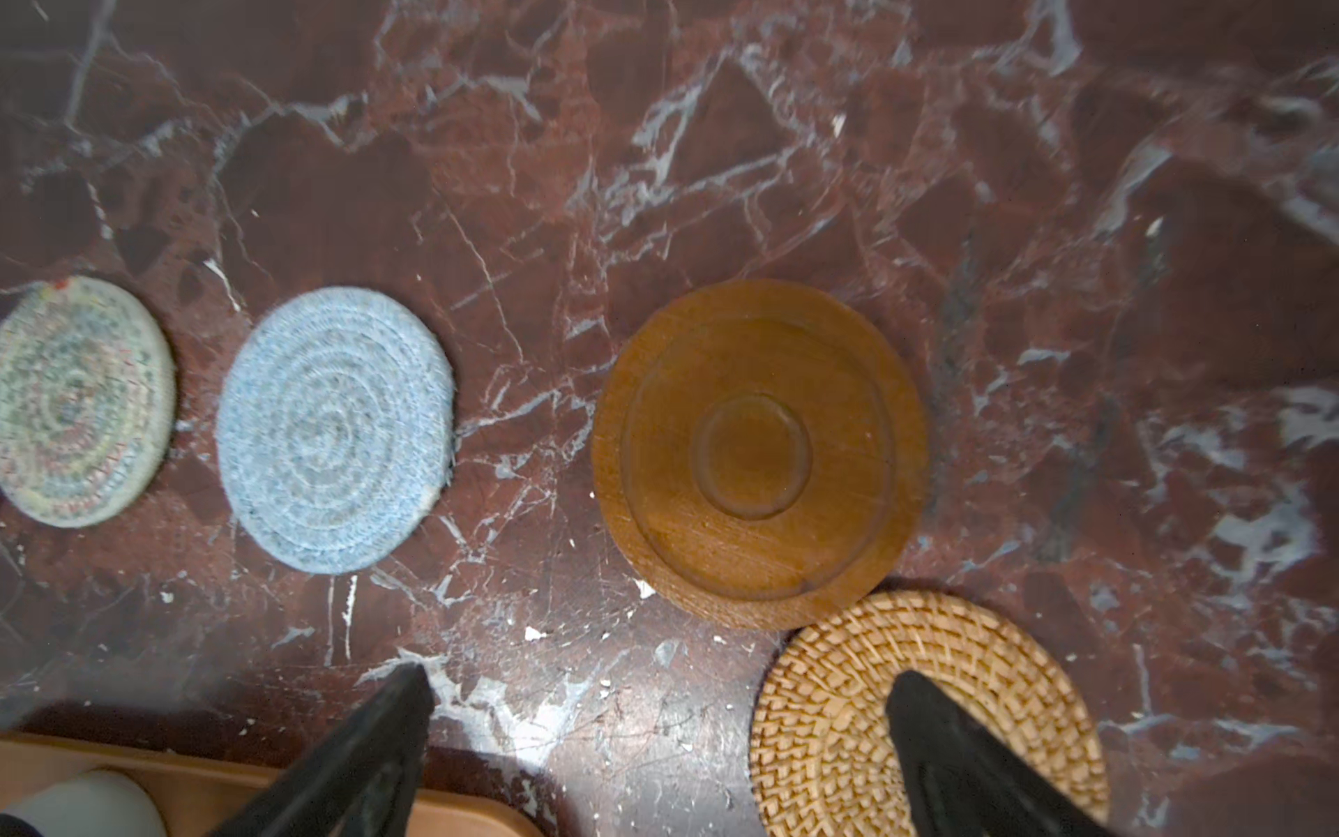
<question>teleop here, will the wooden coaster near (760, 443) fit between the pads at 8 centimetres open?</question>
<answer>no</answer>
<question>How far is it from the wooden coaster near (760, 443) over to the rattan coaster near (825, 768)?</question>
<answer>around 10.4 centimetres</answer>
